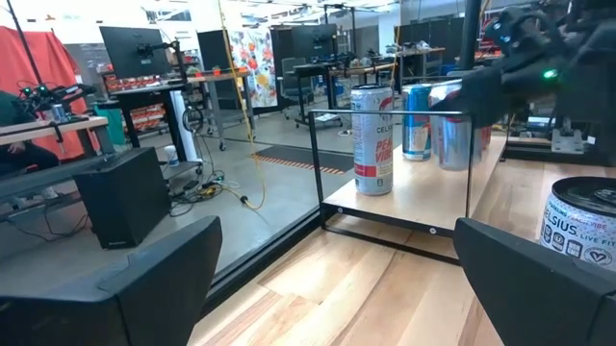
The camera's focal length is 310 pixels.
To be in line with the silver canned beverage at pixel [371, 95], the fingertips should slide 6.9 centimetres right.
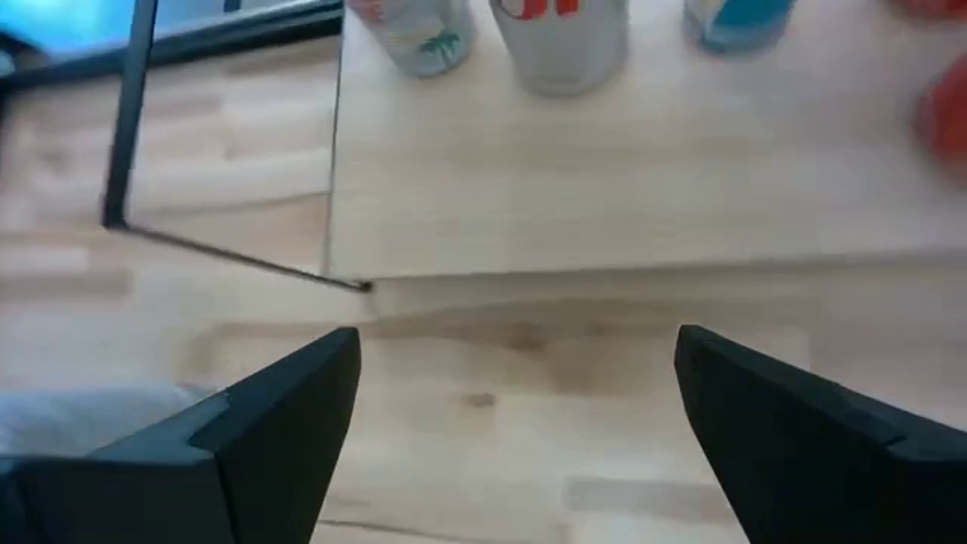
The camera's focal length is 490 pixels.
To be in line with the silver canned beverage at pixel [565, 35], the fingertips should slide 2.7 centimetres right.
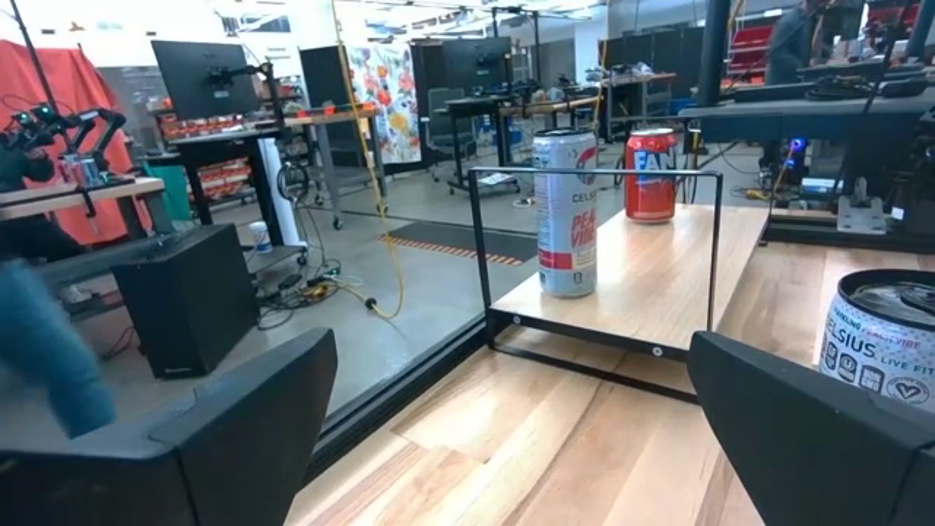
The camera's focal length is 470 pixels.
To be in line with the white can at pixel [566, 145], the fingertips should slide 7.0 centimetres right.
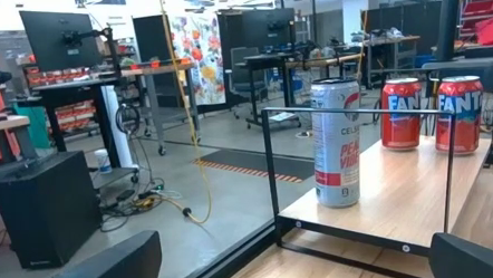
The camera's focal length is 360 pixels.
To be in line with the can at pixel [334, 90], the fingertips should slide 6.8 centimetres right.
